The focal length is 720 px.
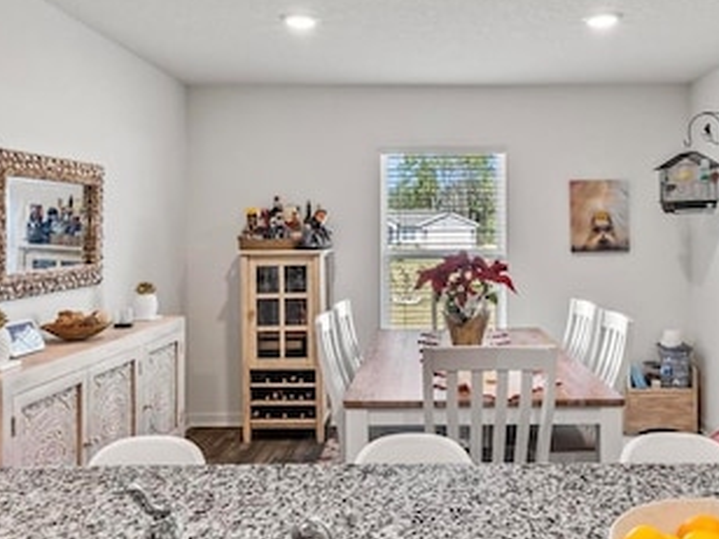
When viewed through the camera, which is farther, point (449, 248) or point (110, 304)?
point (449, 248)

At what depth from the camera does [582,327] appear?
14.2 feet

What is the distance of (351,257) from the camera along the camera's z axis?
5.28 meters

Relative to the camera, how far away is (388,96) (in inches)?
202

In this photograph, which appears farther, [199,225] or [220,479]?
[199,225]

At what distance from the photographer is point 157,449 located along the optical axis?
1942 mm

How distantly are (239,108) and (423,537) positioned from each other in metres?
4.41

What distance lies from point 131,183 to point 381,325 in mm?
1974

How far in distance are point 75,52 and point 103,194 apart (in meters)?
0.76

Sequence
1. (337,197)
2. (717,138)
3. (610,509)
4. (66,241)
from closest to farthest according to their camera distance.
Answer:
(610,509) < (66,241) < (717,138) < (337,197)

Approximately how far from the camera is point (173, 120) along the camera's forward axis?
16.4ft

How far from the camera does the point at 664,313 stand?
506 centimetres

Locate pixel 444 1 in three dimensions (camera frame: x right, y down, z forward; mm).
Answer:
(386, -1206, 3119)

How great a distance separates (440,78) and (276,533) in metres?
3.97

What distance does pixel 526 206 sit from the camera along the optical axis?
5.11m

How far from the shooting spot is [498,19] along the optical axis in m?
3.39

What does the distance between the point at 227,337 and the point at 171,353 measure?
113 cm

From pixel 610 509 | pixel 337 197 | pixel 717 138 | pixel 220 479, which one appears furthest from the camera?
pixel 337 197

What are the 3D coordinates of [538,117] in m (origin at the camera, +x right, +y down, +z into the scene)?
(1.31, -1.11, 5.05)

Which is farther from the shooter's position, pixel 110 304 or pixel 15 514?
pixel 110 304

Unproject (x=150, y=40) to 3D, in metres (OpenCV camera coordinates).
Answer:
(-1.13, -1.26, 4.00)

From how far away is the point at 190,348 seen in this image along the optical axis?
5.34 m

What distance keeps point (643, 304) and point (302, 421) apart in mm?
2536
